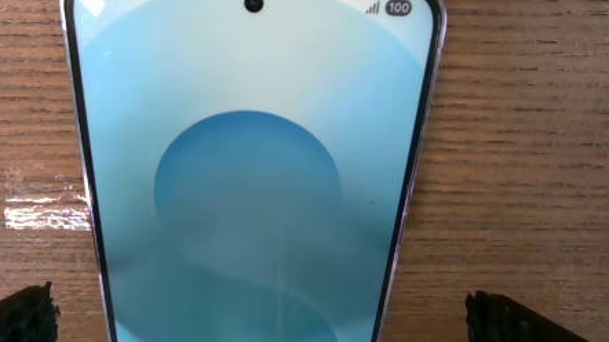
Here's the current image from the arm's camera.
With 3 centimeters more along my pointing direction, would I still be short of the phone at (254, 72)? True or false?
False.
Need the left-right offset of the phone wrt the fingertips.
0.3 centimeters to the left.
Need the vertical delta between the gripper's pointing axis and the phone in tool coordinates.
4.8 centimeters up.
